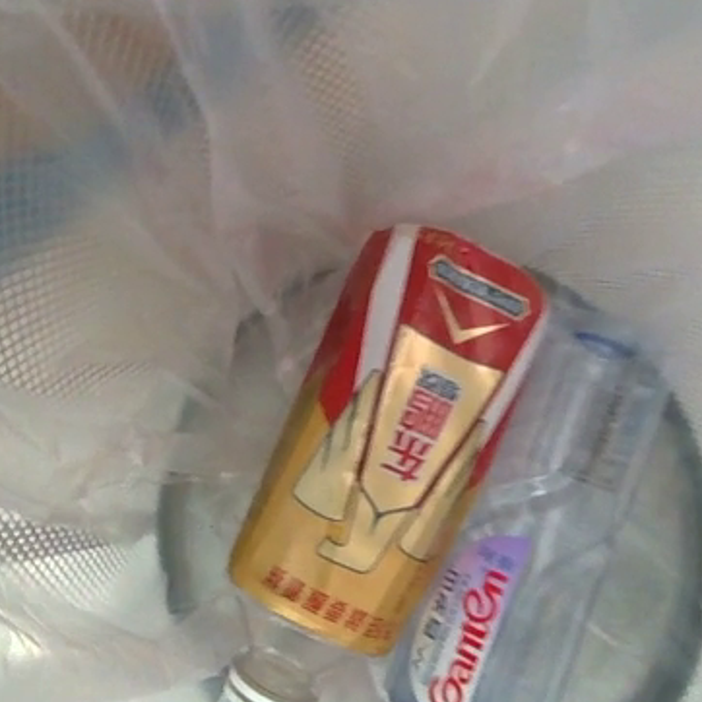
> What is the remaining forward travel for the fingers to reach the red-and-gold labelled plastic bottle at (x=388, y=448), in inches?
5 in.
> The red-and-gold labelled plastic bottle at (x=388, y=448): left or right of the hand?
Right.
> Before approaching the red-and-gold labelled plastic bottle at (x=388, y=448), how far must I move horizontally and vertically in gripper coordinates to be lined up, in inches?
Right 1 in and down 3 in.
